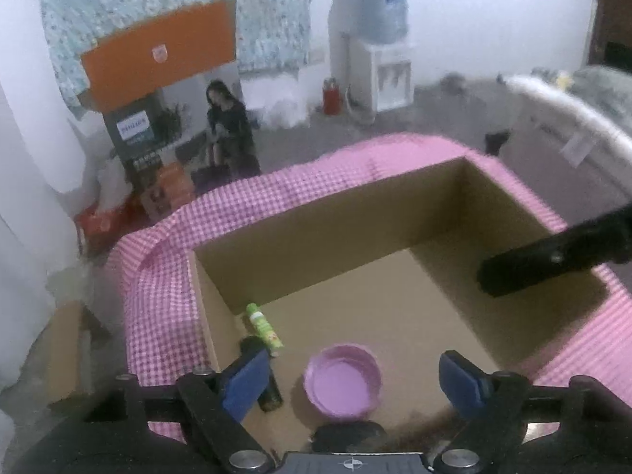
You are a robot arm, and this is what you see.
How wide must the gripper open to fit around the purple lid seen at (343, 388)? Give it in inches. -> Roughly 2.8 inches.
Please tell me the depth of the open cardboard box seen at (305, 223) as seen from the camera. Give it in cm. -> I'd say 34.8 centimetres.
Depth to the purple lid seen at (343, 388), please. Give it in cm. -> 31.9 centimetres.
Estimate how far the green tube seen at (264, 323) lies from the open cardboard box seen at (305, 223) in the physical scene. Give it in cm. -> It's about 11.1 centimetres.
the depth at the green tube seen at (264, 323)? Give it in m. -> Depth: 0.362 metres.
